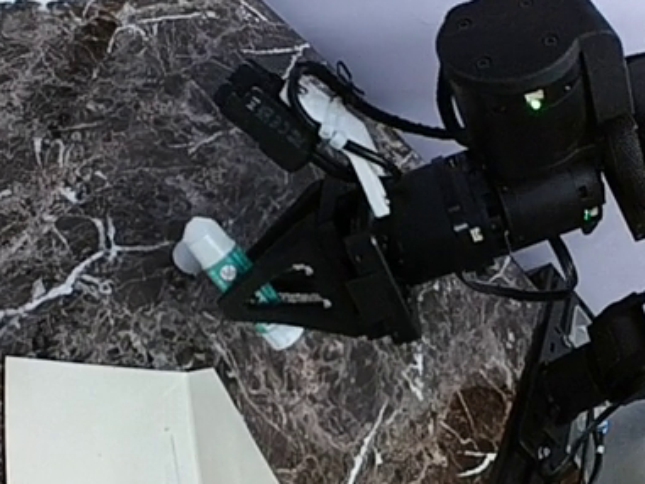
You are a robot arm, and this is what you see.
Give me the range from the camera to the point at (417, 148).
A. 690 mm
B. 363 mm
A.
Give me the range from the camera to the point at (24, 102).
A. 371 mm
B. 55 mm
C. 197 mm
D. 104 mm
A.
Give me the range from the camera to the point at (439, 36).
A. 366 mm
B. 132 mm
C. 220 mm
C.
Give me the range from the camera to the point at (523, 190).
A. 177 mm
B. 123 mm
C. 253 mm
C.
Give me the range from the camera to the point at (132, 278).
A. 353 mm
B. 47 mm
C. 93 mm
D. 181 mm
A.
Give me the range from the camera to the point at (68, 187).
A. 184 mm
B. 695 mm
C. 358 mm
C.
